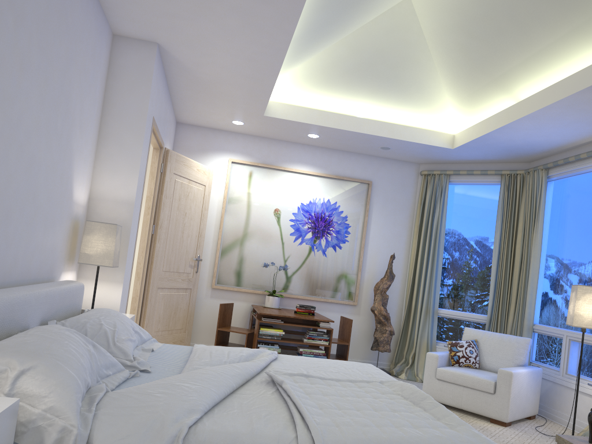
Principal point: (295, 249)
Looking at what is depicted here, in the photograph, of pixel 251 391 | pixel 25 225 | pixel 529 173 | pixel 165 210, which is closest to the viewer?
pixel 251 391

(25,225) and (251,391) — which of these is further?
(25,225)

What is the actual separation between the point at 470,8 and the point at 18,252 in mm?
3539

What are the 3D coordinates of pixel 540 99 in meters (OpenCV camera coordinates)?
(1.88, -1.15, 3.92)

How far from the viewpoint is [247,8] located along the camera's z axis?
2.96 m

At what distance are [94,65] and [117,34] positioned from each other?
1.63 ft

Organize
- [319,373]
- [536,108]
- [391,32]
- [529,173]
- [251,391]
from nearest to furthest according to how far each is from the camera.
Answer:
[251,391], [319,373], [536,108], [391,32], [529,173]

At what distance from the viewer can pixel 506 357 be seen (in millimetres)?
4588

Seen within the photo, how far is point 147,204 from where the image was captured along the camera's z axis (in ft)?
15.4

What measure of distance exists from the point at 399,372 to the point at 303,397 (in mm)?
4086

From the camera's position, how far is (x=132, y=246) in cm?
372

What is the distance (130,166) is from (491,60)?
3.00 m

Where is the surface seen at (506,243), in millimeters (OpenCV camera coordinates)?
(2245, -62, 5454)

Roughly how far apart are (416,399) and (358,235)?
393 centimetres

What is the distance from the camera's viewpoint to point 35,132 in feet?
7.72

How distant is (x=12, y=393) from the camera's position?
142 cm

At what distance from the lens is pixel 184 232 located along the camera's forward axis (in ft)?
17.0

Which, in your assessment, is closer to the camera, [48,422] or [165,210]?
[48,422]

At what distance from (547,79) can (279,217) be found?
299cm

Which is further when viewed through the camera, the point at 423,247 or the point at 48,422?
the point at 423,247

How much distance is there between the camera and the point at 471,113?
5.03 m

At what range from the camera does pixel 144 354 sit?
2.66m

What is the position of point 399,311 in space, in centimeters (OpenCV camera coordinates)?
(122, 74, 606)
